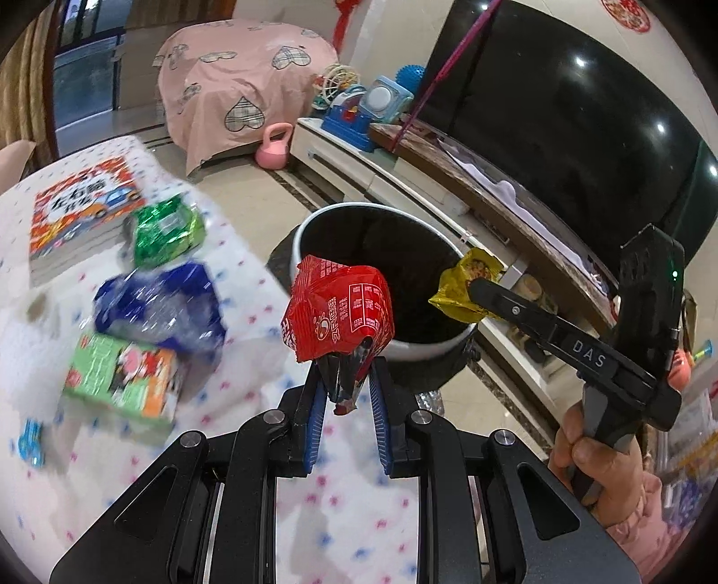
Point to a blue wrapper, then give the depth in millimeters. Answer "not visible" if you can't see it.
=> (162,306), 143 mm
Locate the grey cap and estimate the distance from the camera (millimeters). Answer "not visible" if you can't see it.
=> not visible
Where in the image do you see a round white-rimmed trash bin, and how far from the camera (in millimeters)? Answer "not visible" if you can't see it.
=> (406,346), 205 mm
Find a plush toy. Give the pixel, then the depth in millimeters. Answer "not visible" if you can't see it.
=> not visible
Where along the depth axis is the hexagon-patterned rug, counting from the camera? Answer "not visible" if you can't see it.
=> not visible
Locate a green wrapper and estimate the distance from the camera (millimeters). Answer "not visible" if you can't see it.
=> (166,232), 221 mm
